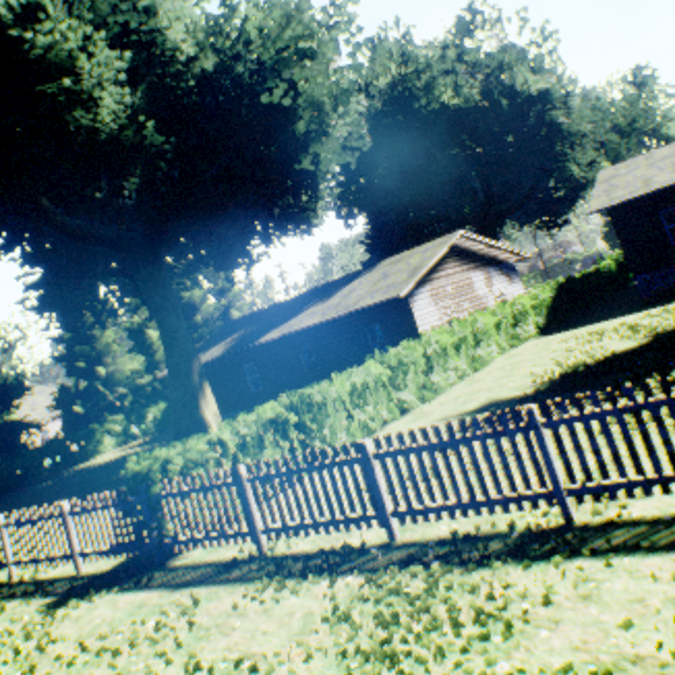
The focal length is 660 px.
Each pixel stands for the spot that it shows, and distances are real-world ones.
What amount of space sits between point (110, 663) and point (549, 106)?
4459 centimetres

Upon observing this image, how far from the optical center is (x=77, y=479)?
110 ft

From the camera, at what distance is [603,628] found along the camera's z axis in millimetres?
5983

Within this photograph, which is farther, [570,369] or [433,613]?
[570,369]

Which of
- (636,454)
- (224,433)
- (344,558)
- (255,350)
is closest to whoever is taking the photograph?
(636,454)

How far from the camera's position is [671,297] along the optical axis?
28.0 meters

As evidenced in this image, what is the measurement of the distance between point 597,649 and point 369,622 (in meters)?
2.55

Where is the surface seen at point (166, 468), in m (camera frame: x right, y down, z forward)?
(-3.16, 2.29, 12.82)

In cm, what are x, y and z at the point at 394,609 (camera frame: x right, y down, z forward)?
(59, 274, 755)

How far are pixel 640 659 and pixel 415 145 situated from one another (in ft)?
134

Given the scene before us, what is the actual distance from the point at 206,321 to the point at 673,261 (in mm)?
36775

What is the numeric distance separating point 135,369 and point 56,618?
40136mm

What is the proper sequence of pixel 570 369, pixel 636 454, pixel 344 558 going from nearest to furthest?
pixel 636 454 < pixel 344 558 < pixel 570 369

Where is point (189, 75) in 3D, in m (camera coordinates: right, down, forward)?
(-6.64, -11.75, 27.95)

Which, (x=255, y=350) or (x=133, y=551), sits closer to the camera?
(x=133, y=551)

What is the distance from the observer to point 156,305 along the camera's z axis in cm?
3276

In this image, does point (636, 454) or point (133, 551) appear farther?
point (133, 551)

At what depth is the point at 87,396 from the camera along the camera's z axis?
4703 centimetres

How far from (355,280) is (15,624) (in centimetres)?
2654

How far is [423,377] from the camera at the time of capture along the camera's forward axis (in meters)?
20.7

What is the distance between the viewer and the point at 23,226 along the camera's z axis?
31177mm

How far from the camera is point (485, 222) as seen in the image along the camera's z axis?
5110 centimetres

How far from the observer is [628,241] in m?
30.5
